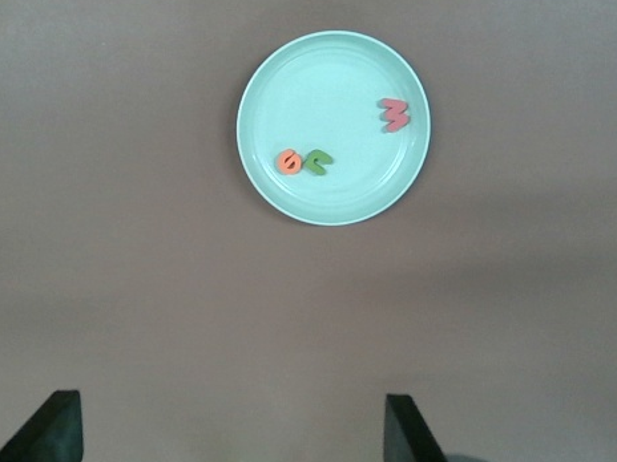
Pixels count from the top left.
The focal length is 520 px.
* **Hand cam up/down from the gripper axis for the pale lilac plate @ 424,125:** no pale lilac plate in view
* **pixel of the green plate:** 330,77
